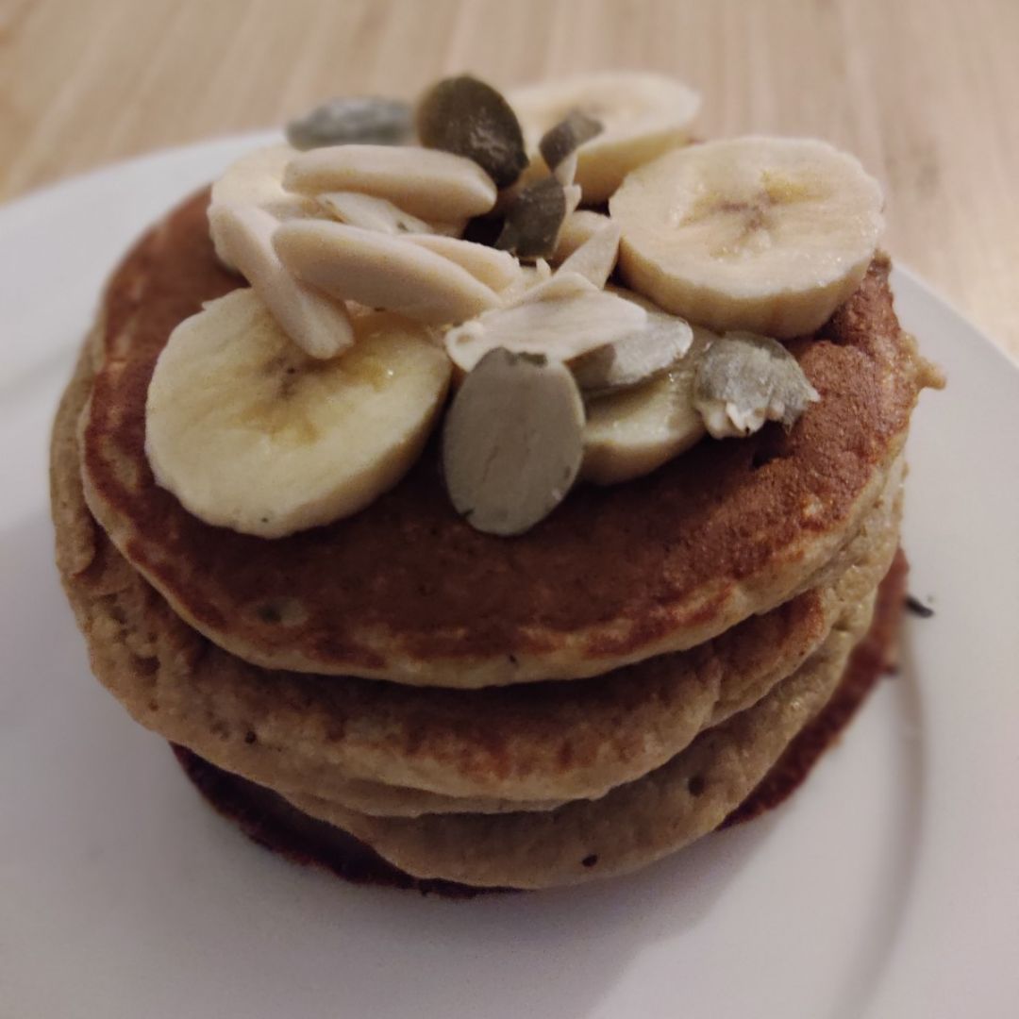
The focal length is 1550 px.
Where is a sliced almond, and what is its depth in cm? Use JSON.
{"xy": [381, 271], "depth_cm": 13.7}
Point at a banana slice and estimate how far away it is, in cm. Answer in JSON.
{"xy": [287, 416], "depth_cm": 13.7}
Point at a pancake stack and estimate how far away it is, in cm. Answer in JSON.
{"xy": [492, 632], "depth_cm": 13.3}
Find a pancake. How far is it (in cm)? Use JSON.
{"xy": [474, 577], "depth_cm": 13.5}
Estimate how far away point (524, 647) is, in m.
0.133
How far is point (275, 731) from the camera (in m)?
0.140
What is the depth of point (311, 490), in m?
0.133
